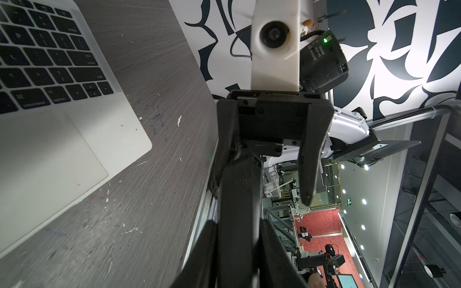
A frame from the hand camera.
what depth is the black motor housing at
A. 19 centimetres B. 12 centimetres C. 8 centimetres
A.
I need to point straight at the black motor housing. How much left/right, how much up/down?
A. 10 centimetres to the left, then 8 centimetres up B. 10 centimetres to the left, then 8 centimetres down C. 10 centimetres to the right, then 8 centimetres down D. 10 centimetres to the right, then 8 centimetres up
D.
